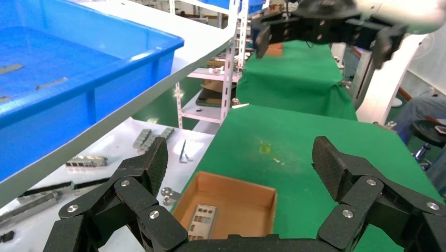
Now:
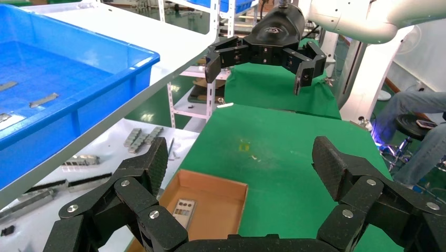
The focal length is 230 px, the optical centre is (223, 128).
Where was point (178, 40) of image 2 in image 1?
[195, 34]
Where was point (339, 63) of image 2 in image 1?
[348, 70]
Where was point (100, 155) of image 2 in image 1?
[108, 156]
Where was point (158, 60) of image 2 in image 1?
[182, 44]
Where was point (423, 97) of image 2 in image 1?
[441, 103]
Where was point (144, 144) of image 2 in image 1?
hidden
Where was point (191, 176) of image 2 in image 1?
[210, 179]
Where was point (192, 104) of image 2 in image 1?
[201, 107]
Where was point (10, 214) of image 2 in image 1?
[10, 219]
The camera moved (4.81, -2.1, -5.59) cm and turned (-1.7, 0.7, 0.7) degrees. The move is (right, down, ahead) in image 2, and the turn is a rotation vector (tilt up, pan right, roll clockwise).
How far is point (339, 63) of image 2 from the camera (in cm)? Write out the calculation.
Same point in image 1: (348, 70)
Lens distortion: small
With the camera's turn undone = (348, 70) rotated by (1.7, -0.7, -0.7) degrees = (345, 62)
Shift in x = 345 - 339 = 6 px, too small to triangulate
Depth ~ 374.0 cm
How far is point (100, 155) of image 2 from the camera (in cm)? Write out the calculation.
Same point in image 1: (108, 156)
Lens distortion: small
With the camera's turn undone = (108, 156) rotated by (1.7, -0.7, -0.7) degrees = (105, 151)
Shift in x = 105 - 100 = 5 px, too small to triangulate
Depth ~ 85.9 cm
